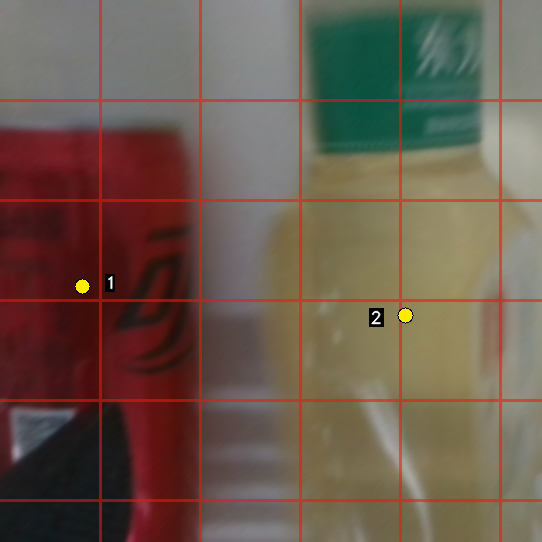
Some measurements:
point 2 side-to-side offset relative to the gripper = Right 2.1 cm
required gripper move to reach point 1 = Left 6.8 cm; up 0.3 cm; forward 6.9 cm
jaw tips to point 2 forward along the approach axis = 8.6 cm
